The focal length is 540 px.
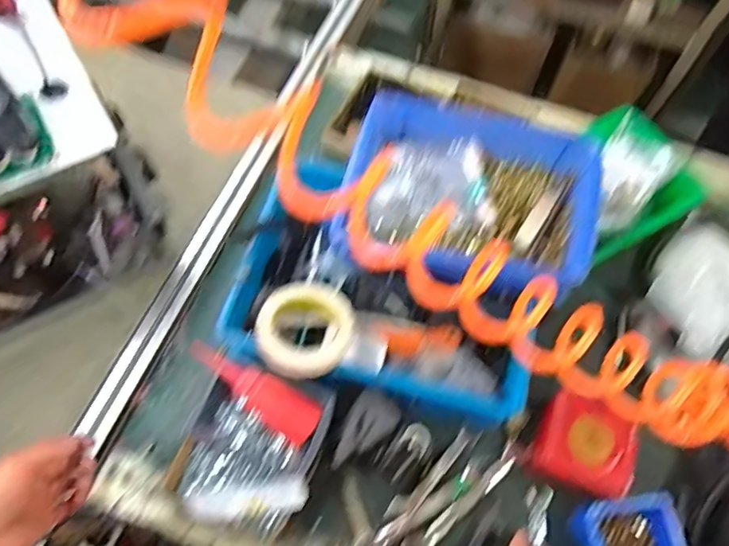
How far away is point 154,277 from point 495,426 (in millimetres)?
513

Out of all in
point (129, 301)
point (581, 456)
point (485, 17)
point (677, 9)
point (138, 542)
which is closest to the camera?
point (581, 456)

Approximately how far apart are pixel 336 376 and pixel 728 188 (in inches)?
27.90

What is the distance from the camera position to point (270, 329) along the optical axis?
25.31 inches

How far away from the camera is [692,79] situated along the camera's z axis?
163.0 centimetres

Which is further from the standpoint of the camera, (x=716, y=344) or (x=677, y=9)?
(x=677, y=9)

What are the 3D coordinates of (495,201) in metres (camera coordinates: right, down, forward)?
(0.166, -0.090, 0.686)

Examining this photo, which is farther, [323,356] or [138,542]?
[138,542]

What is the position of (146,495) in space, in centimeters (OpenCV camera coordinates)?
(-25.9, 26.4, 65.1)

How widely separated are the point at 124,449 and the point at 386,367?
333 millimetres

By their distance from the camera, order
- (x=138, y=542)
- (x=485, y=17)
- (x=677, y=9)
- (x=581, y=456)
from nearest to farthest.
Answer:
(x=581, y=456) < (x=138, y=542) < (x=677, y=9) < (x=485, y=17)

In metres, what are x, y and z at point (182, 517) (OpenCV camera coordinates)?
(-0.210, 0.282, 0.630)

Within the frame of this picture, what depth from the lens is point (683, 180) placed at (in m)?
0.756

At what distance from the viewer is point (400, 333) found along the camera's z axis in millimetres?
686

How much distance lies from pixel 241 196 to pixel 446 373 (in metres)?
0.436

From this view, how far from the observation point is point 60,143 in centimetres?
56.2

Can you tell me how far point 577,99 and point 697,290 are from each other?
4.460 ft

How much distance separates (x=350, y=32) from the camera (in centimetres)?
107.0

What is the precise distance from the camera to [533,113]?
91.1 centimetres

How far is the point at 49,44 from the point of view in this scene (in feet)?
1.975

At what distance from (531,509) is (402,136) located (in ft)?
1.612

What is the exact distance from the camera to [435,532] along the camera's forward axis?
2.065 feet

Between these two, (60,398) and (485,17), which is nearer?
(60,398)
